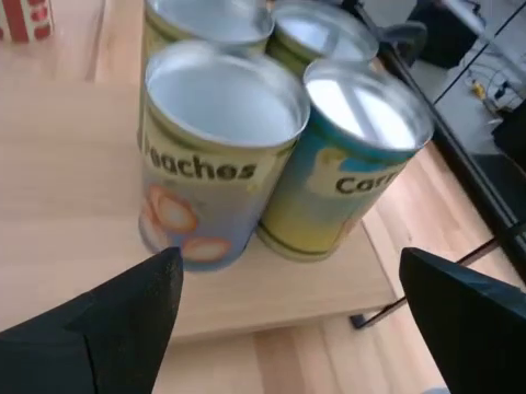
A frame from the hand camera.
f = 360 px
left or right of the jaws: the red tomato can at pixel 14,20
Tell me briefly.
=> Looks like left.
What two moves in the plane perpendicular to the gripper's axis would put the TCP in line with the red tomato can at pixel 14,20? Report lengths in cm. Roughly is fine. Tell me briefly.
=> Go 23 centimetres to the left and 10 centimetres up.
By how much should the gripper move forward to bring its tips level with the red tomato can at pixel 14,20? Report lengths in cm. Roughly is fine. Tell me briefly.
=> The red tomato can at pixel 14,20 is 26 centimetres ahead.
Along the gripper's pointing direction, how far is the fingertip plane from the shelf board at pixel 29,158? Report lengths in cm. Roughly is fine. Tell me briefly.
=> Still 11 centimetres.
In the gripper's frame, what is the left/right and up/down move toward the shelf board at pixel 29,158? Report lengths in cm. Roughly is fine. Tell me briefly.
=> Jog 15 centimetres to the left and 0 centimetres up.
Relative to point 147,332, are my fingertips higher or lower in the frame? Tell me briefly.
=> The fingertips are higher in the frame.
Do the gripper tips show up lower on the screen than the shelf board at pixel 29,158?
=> Yes.
